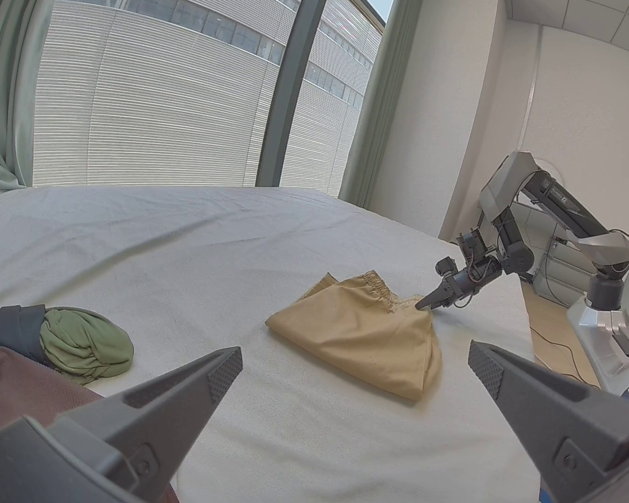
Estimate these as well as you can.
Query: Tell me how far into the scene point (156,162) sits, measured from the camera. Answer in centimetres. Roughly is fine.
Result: 108 cm.
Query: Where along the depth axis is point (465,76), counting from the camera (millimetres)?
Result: 1501 mm.
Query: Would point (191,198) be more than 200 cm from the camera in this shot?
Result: No.
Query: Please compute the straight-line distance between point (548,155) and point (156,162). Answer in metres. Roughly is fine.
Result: 3.34 m.
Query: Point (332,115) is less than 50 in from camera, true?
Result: No.
